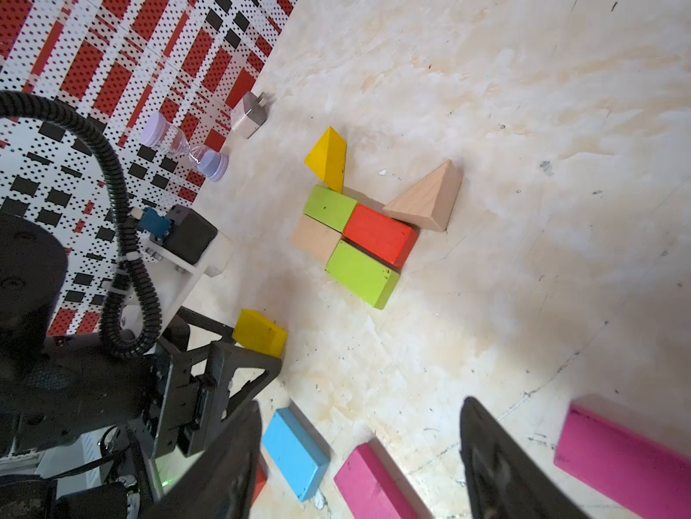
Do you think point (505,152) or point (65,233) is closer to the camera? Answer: point (505,152)
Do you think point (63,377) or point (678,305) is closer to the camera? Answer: point (678,305)
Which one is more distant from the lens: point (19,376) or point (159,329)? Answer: point (159,329)
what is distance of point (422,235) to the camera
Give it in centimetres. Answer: 22.4 centimetres
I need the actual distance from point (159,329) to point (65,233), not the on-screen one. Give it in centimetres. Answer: 41.2 centimetres
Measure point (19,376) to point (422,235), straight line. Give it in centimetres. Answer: 24.3 centimetres
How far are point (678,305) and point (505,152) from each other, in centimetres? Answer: 12.3 centimetres
